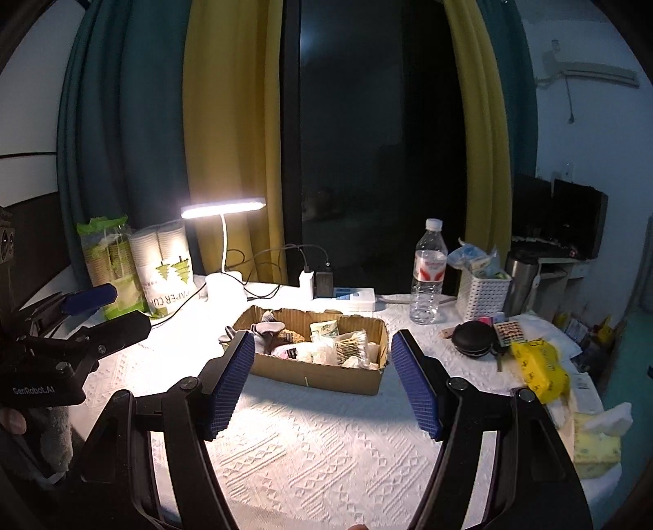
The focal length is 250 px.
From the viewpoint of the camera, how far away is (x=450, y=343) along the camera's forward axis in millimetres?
442

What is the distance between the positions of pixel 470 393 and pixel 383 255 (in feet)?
3.20

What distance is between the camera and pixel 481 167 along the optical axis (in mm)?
808

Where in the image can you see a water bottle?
(427,273)

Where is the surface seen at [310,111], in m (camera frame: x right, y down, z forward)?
(-0.048, -0.573, 0.805)

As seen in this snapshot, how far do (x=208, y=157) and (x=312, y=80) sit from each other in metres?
0.52

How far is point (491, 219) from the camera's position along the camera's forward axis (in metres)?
0.89

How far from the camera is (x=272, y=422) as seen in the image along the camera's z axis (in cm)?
30.1

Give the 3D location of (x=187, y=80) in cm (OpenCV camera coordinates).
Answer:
(-39.7, -54.2, 50.3)

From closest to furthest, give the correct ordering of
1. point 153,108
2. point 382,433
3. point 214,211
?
point 382,433 < point 214,211 < point 153,108

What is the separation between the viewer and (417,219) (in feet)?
3.22

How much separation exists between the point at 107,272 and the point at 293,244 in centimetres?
59.8

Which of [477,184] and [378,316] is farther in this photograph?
[477,184]

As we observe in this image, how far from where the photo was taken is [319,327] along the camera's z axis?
1.394 ft

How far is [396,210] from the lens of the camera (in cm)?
96.2

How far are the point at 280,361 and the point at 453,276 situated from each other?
956mm

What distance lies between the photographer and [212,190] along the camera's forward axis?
63.4cm

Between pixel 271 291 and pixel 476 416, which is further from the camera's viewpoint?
pixel 271 291
